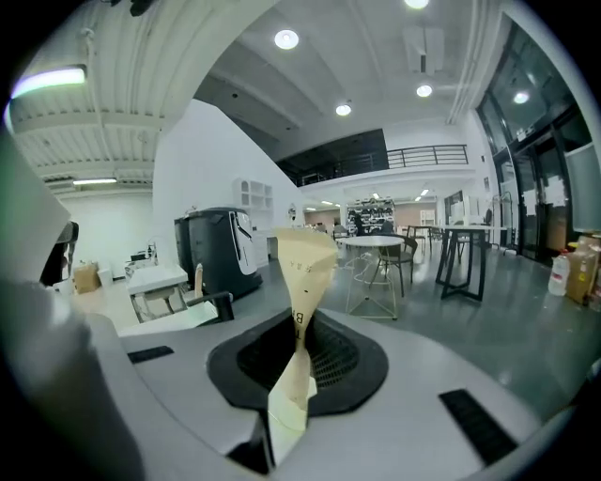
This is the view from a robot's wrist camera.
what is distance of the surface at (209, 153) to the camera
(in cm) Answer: Roughly 223.6 cm.
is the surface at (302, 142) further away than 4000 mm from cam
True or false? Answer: True.
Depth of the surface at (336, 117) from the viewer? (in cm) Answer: Roughly 529.5 cm.
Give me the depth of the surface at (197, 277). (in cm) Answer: Roughly 47.5 cm.
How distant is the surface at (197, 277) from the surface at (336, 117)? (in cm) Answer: Roughly 773.5 cm.
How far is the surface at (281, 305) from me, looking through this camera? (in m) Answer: Roughly 1.409 m.
